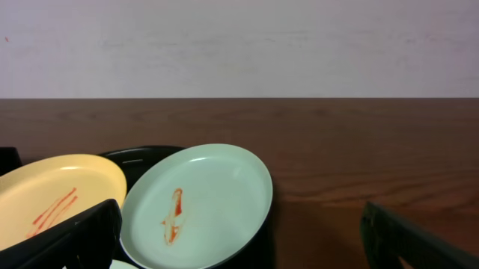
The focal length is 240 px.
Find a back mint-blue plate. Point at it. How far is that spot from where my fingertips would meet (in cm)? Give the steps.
Where the fingertips would meet: at (236, 222), depth ~ 9.5 cm
Back mint-blue plate: at (199, 203), depth ~ 30.5 cm
Ahead = object depth - fingertip depth = 30.5 - 9.5 = 21.0 cm
Right of the fingertips ~ -4.7 cm
Down from the fingertips ~ 5.3 cm
Distance = sqrt(ahead**2 + right**2 + down**2) = sqrt(21.0**2 + (-4.7)**2 + 5.3**2) = 22.2 cm
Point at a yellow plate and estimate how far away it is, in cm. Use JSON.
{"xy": [52, 198], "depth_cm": 32.3}
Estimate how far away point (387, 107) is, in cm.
52.6
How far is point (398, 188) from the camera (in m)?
0.323
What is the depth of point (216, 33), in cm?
53.8
